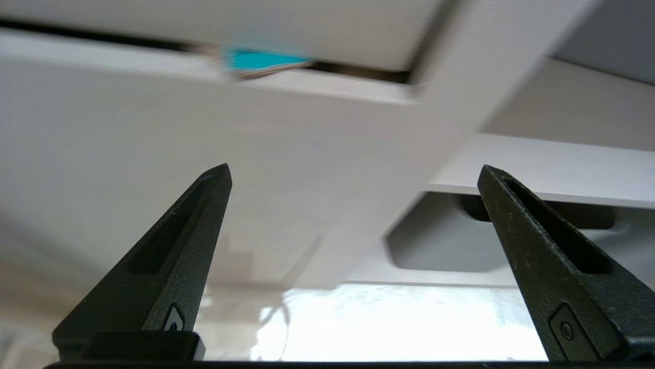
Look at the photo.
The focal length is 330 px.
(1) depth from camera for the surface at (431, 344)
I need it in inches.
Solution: 26.8 in
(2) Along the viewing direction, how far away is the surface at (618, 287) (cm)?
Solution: 7.1 cm
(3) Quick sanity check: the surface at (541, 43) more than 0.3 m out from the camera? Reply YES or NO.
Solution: NO
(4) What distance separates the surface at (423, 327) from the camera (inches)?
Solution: 27.4 in
